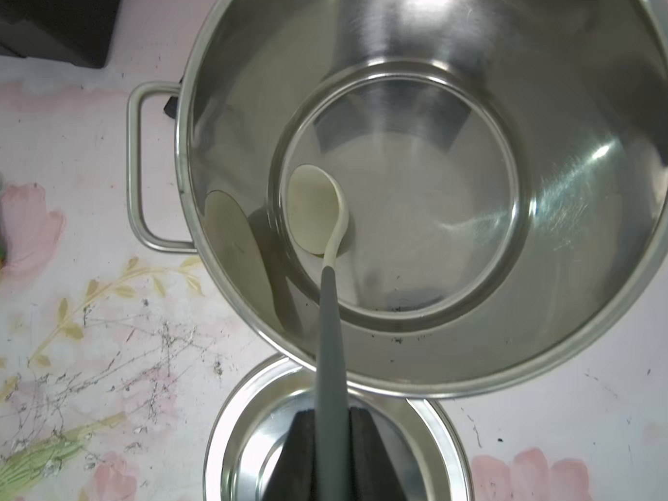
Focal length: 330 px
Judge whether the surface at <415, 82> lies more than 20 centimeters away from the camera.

Yes.

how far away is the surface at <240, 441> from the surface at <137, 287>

19.5 centimeters.

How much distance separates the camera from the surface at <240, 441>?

33.9 centimeters.

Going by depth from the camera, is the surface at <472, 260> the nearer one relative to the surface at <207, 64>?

No.

